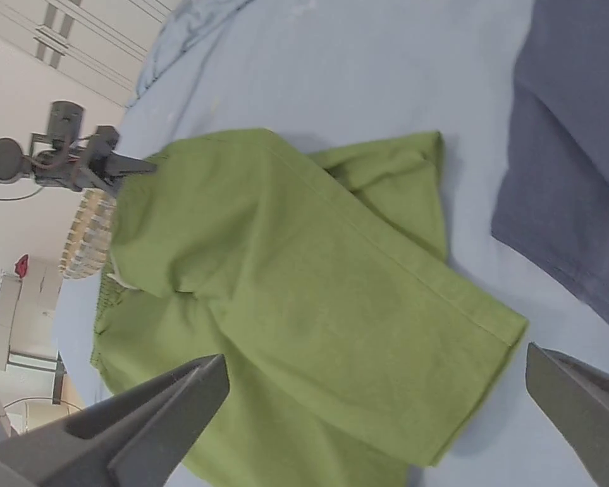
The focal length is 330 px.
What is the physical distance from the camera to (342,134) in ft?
0.85

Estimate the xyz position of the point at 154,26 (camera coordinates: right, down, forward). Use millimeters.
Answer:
(-823, -1069, 1428)

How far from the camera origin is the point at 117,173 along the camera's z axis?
417 mm

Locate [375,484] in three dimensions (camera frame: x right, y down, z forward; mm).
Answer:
(31, 126, 149)

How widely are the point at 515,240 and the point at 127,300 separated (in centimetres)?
45.3

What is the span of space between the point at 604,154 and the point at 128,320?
49.0 cm

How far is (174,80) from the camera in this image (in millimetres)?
805

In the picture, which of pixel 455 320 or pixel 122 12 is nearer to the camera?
pixel 455 320

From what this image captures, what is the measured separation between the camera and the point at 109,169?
1.378ft

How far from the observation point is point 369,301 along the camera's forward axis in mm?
178

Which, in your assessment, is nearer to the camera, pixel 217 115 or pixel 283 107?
pixel 283 107

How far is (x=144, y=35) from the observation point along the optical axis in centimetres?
148.9

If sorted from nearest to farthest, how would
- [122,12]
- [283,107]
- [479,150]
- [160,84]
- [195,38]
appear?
[479,150], [283,107], [195,38], [160,84], [122,12]

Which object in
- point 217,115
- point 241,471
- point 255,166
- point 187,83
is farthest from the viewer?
point 187,83

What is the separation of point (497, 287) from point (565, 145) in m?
0.08

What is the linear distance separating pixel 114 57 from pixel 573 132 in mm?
2301

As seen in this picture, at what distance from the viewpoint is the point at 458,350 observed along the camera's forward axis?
138 mm

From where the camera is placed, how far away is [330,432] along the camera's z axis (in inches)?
6.99

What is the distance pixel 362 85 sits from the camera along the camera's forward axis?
26.0 centimetres

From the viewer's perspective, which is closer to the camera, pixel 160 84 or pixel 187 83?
pixel 187 83

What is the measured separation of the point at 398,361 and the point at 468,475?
0.221 feet

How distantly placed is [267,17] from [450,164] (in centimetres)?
48.8

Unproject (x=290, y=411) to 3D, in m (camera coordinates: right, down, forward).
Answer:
(-0.012, 0.109, 0.206)
